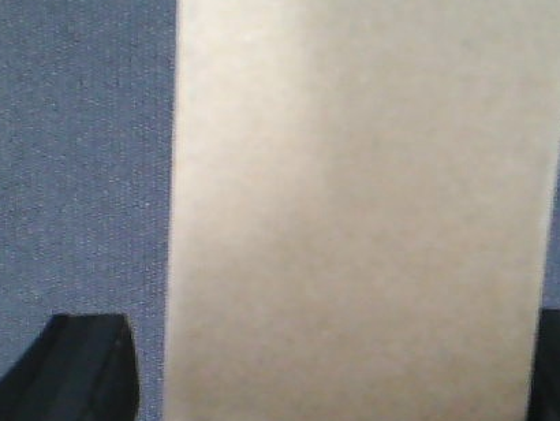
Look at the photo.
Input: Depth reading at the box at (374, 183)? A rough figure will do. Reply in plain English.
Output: 0.10 metres.
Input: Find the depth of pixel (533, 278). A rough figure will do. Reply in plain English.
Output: Close to 0.10 metres.
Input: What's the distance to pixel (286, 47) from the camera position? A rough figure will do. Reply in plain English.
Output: Depth: 0.10 metres.
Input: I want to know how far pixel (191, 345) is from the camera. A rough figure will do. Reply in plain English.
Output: Close to 0.11 metres.
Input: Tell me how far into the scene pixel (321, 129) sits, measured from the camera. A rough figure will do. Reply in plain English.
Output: Depth: 0.10 metres.
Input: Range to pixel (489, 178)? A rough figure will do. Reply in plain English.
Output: Roughly 0.10 metres.
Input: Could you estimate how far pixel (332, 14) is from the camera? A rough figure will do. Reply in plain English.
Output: 0.09 metres from the camera.
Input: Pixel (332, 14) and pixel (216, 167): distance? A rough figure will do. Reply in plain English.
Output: Just about 0.03 metres.
